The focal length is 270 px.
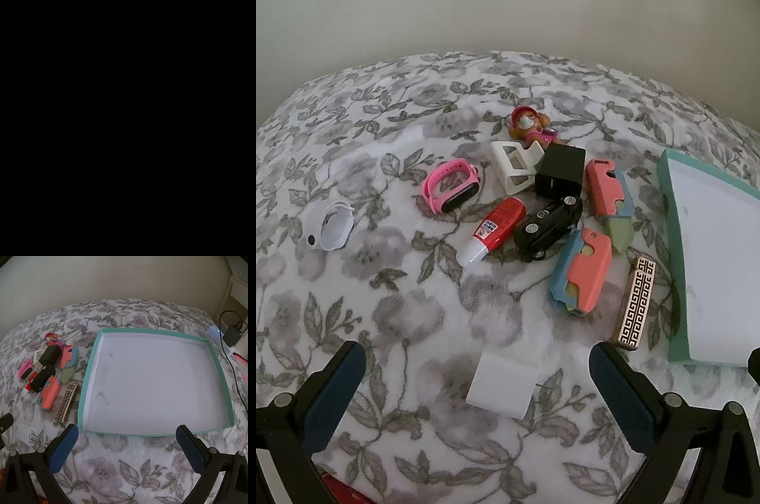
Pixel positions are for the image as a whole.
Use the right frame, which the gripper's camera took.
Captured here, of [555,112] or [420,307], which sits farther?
[555,112]

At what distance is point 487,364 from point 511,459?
3.28 inches

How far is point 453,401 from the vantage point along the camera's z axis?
0.576 feet

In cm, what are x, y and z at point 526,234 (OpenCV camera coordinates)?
(1.4, -1.3, 20.3)

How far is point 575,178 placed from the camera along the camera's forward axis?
0.717ft

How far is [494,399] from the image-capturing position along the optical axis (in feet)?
0.512

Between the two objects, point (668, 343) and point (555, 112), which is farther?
point (555, 112)

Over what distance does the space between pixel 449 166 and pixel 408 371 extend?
20.3 centimetres

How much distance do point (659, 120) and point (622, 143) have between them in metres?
0.101

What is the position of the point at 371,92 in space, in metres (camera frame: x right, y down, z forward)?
(-0.240, -0.304, 0.380)

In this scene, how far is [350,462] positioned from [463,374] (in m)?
0.137

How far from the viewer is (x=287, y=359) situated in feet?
0.588

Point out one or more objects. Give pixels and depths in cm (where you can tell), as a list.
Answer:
- floral bed cover (407, 316): 20.5 cm
- white charger (501, 382): 16.1 cm
- white band (328, 227)
- patterned bar (635, 304): 19.5 cm

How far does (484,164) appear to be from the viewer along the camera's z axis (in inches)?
10.95

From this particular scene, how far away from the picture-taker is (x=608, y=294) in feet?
0.702

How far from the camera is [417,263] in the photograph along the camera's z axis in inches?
8.92

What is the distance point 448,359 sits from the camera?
190mm
